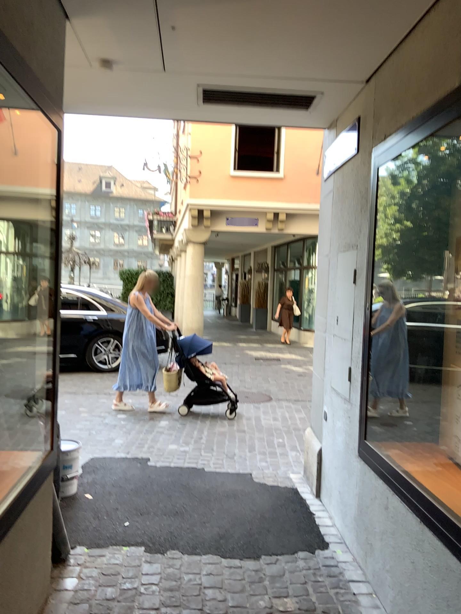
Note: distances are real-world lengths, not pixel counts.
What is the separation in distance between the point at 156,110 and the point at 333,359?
2.09 meters

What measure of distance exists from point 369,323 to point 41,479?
1.77 m

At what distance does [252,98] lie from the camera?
3.18 meters

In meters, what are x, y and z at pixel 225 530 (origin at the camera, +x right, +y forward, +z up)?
(-0.03, 3.03, -1.33)

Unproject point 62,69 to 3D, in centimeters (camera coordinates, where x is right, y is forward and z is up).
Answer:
(-85, 257, 119)

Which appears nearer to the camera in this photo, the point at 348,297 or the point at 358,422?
the point at 358,422

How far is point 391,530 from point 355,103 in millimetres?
2350

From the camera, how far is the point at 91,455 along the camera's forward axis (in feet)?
14.2

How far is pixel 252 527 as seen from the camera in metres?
3.06

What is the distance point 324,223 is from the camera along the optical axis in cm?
356

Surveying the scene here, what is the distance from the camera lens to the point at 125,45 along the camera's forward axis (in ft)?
8.12

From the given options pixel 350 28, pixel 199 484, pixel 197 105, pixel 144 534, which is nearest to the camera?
pixel 350 28

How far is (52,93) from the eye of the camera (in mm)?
2174

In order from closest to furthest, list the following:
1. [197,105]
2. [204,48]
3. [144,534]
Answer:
[204,48], [144,534], [197,105]

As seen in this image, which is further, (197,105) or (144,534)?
(197,105)

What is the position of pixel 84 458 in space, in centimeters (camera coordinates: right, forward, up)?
(-124, 429, -128)

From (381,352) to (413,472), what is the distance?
693 millimetres

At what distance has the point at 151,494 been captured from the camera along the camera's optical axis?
11.5ft

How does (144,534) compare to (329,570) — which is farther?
(144,534)

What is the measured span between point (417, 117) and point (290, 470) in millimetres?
2961

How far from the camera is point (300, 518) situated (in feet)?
10.5

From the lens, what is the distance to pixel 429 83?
2.07 m

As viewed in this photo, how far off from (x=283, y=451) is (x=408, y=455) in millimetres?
2327
